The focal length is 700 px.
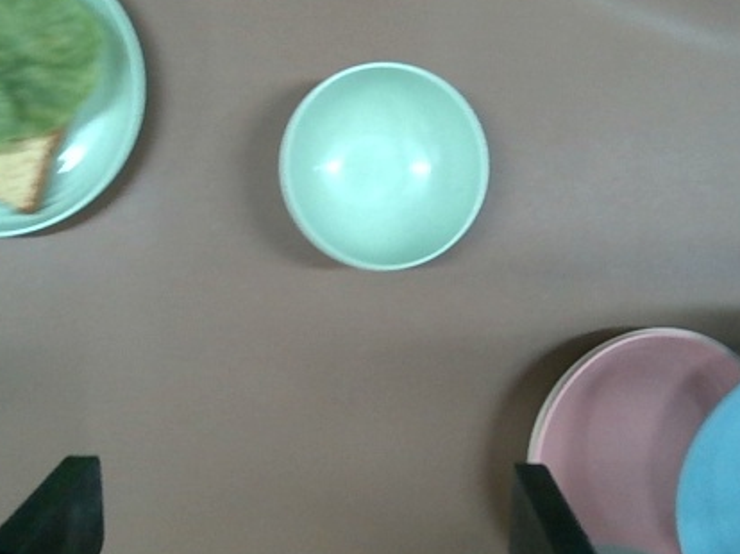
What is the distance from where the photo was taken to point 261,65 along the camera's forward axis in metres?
0.480

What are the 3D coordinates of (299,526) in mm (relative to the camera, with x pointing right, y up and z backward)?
(-52, -180, -510)

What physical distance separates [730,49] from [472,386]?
32.7 cm

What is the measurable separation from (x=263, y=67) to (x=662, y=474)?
0.419m

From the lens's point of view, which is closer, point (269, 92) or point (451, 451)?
point (269, 92)

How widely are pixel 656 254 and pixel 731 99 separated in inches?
5.30

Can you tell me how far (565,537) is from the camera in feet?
0.402

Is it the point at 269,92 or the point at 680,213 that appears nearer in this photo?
the point at 269,92

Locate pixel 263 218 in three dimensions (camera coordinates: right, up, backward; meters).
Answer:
(-0.076, 0.042, -0.489)

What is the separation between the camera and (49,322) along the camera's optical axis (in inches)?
18.65

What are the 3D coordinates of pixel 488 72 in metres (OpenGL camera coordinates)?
(0.087, 0.151, -0.503)

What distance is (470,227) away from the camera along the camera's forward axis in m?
0.511

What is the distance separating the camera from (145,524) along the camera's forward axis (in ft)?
1.620

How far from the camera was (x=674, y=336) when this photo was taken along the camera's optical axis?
50.8 centimetres

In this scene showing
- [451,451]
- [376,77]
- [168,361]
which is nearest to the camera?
[376,77]

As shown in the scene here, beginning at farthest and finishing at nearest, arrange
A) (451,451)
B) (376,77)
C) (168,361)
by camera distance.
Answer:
(451,451), (168,361), (376,77)

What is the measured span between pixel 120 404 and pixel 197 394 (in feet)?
0.175

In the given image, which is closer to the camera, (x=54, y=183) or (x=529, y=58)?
(x=54, y=183)

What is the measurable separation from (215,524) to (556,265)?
31.2 centimetres

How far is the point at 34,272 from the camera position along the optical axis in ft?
1.541

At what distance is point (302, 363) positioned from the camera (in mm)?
501

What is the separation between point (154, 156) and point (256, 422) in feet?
0.661

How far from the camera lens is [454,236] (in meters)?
0.464
